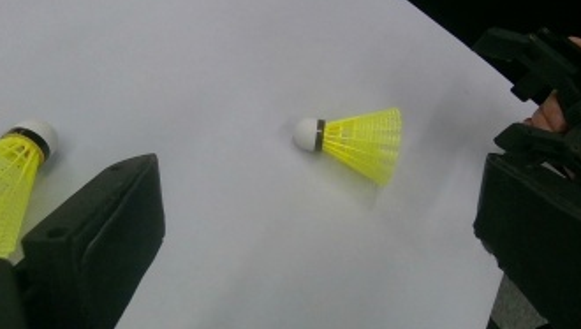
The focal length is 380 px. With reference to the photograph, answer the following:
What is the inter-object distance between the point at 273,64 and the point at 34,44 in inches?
7.63

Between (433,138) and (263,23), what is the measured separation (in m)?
0.207

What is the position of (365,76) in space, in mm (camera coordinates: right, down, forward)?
(77, -91, 393)

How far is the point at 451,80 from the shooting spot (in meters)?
0.444

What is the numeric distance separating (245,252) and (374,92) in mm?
217

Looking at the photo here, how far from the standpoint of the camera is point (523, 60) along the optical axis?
1.081ft

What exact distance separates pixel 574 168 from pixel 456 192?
10.4cm

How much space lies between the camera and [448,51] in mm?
469

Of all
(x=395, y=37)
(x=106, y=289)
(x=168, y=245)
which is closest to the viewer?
(x=106, y=289)

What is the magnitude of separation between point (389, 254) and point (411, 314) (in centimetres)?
4.4

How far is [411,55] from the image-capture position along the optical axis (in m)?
0.439

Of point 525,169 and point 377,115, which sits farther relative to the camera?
point 377,115

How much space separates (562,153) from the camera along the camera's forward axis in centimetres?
26.9

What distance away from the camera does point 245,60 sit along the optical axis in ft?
1.129

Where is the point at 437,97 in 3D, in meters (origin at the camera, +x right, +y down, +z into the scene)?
(0.161, -0.074, 0.419)

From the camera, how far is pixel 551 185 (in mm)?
79

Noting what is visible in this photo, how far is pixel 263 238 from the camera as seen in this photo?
10.62 inches

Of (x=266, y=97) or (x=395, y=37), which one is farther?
(x=395, y=37)

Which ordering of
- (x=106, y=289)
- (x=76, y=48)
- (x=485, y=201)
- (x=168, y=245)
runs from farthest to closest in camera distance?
(x=76, y=48) > (x=168, y=245) > (x=485, y=201) > (x=106, y=289)

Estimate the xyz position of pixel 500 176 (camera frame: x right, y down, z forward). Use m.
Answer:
(0.048, 0.003, 0.088)

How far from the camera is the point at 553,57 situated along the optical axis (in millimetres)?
314

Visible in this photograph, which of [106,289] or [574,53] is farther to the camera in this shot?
[574,53]

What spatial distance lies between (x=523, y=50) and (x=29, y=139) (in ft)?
1.238
